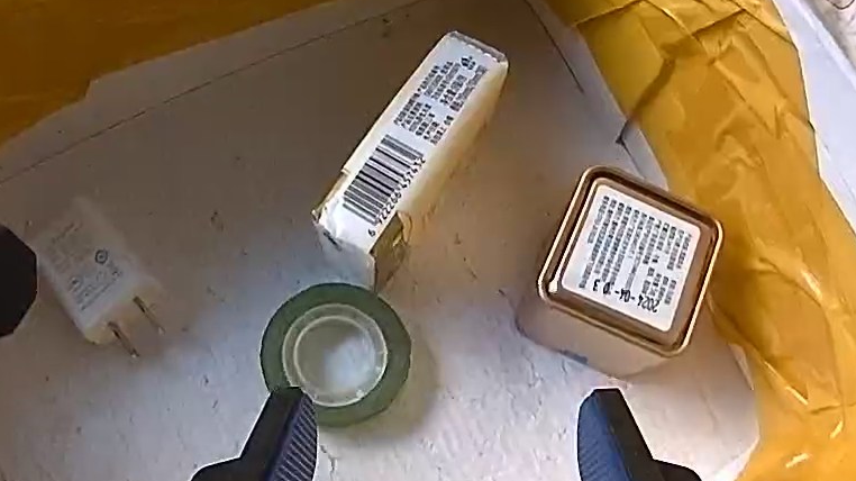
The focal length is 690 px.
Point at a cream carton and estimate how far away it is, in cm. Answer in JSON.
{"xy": [418, 151], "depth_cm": 19.3}
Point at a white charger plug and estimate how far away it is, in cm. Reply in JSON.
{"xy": [98, 271], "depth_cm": 20.9}
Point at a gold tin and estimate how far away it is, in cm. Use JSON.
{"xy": [626, 269], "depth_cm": 19.0}
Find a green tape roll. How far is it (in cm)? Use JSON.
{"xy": [336, 353], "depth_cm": 22.3}
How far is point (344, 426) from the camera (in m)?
0.218
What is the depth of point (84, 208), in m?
0.217
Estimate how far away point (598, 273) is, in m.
0.189
